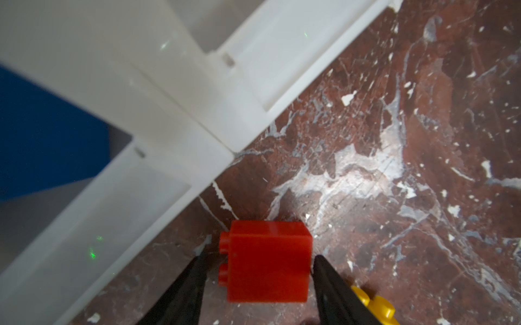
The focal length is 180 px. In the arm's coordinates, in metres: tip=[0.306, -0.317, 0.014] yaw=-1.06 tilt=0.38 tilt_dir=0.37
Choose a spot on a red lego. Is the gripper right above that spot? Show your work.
Red lego: at (264, 274)
Going straight down, the gripper lands at: (258, 267)
Error right in the image ≈ 0.003 m
Error up in the image ≈ 0.003 m
Image right, in the arm's axes = (cos(yaw), sin(yaw)) = (cos(-1.06), sin(-1.06)) = (0.489, -0.872)
Image up, in the arm's axes = (-sin(yaw), cos(yaw)) = (0.872, 0.489)
Move = error right × image right + error up × image up = 0.003 × (0.489, -0.872) + 0.003 × (0.872, 0.489) = (0.004, -0.001) m
Target = tip + move = (0.306, -0.317) + (0.004, -0.001) = (0.310, -0.318) m
Distance to move = √(0.004² + (-0.001)²) = 0.004 m
Lined up (within 0.02 m)? 0.004 < 0.02, so yes
